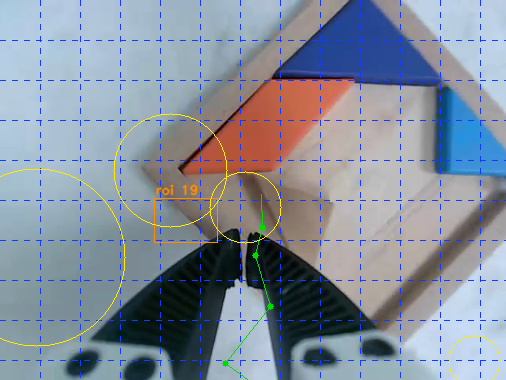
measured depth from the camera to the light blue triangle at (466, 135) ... 149 mm
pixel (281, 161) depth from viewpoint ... 153 mm
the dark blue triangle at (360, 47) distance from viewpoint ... 148 mm
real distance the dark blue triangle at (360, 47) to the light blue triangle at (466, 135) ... 57 mm
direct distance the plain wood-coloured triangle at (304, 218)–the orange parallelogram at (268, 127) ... 41 mm
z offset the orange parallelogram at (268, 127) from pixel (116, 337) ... 65 mm
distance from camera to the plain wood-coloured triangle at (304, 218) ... 154 mm
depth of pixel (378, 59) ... 148 mm
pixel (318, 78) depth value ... 147 mm
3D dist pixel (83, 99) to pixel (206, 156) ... 57 mm
